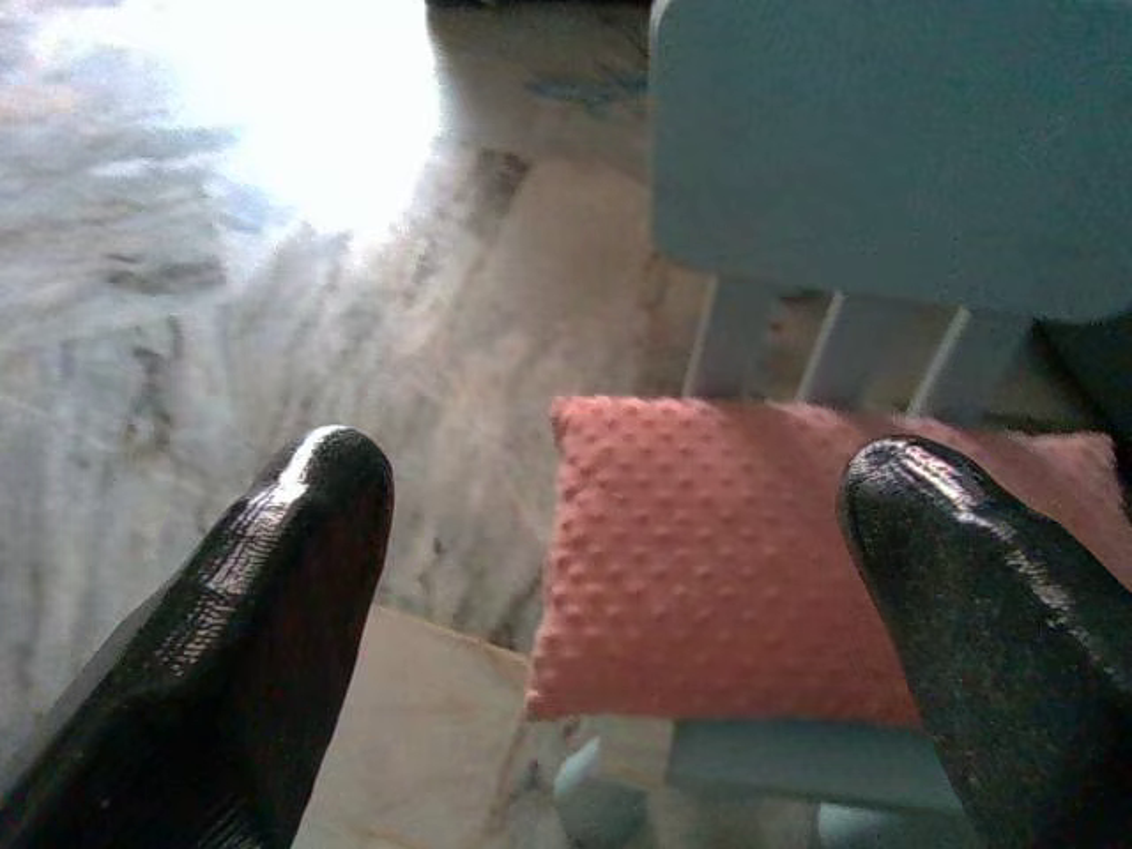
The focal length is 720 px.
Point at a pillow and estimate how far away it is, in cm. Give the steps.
Pixel: (708, 565)
Edge pixels: (827, 719), (832, 412)
Size in pixels = sqrt((832 - 827)^2 + (719 - 412)^2) = 307 px
True size: about 22.3 cm
Distance = focal length * true size / size in pixels = 720 * 22.3 / 307 = 52.3 cm
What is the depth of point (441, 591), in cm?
85.4
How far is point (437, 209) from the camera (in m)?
1.248
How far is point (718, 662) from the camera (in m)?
0.456
